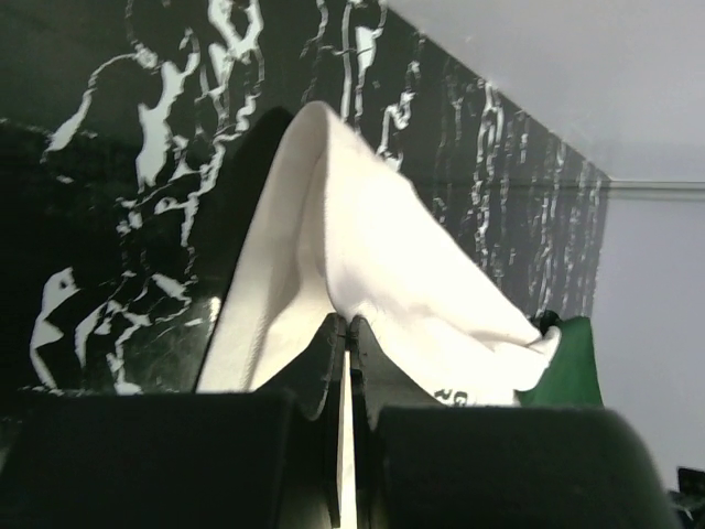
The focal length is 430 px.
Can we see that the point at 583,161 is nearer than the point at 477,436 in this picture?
No

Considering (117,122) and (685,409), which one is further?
(685,409)

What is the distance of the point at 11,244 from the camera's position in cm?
10.9

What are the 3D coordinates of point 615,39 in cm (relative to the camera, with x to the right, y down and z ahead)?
(14.3, -12.6, 23.2)

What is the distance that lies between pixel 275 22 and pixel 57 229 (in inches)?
4.25

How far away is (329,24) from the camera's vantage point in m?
0.184

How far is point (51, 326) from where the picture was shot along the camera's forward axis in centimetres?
11.9

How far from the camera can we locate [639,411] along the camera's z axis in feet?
2.738

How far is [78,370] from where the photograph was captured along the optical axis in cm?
12.6

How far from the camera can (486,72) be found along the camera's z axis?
29.8 cm

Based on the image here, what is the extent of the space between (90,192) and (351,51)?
0.132 m

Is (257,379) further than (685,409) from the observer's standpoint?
No

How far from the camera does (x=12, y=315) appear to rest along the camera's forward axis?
0.365 ft

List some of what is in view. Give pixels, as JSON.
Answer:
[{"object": "white cloth", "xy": [364, 243]}]

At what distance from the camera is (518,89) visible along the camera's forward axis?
13.09 inches

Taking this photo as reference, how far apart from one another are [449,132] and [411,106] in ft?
0.166

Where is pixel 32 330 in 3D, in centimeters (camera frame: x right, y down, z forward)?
(-8.7, 1.7, 11.5)

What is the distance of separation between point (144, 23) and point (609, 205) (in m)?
0.913
